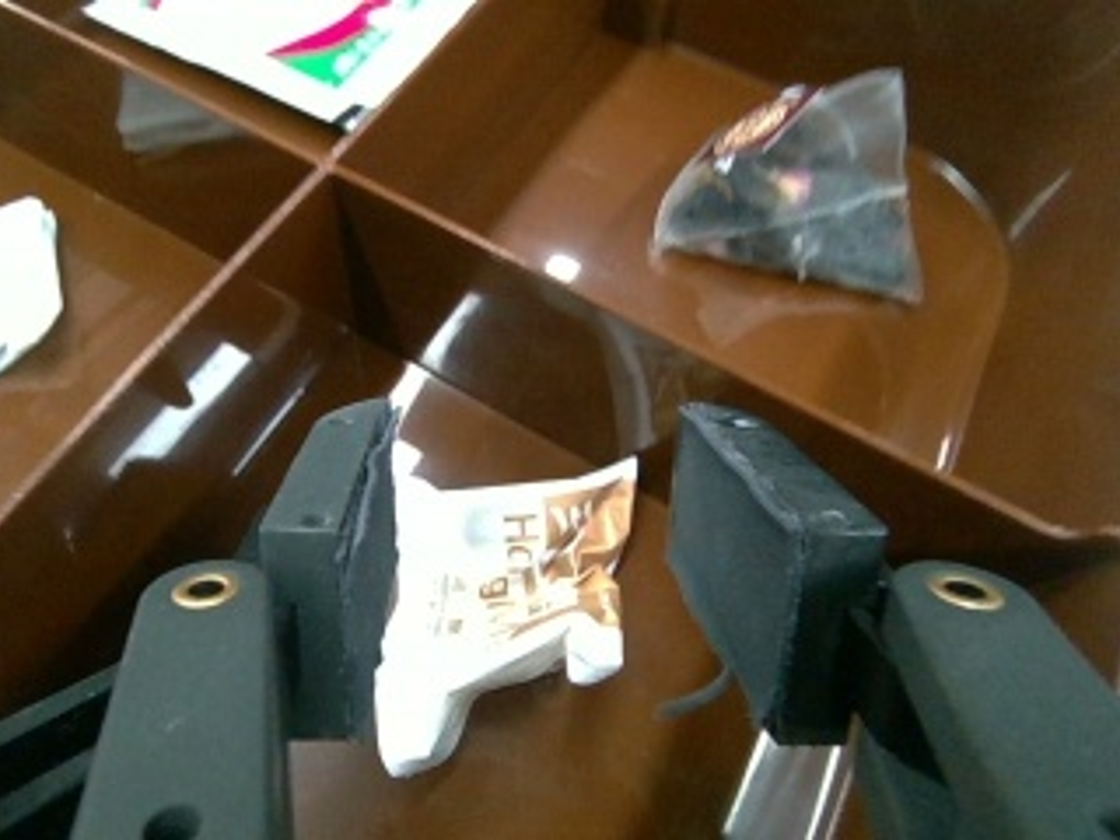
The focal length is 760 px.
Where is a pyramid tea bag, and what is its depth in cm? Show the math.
Pixel: (785, 201)
Edges: (670, 187), (904, 187)
Apparent span = 904 - 670 = 234 px
Actual span ≈ 4.7 cm
Distance from the camera = focal length · actual span / apparent span = 760 · 4.7 / 234 = 15.3 cm
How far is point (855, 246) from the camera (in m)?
0.17
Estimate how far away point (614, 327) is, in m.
0.12
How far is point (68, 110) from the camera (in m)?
0.15
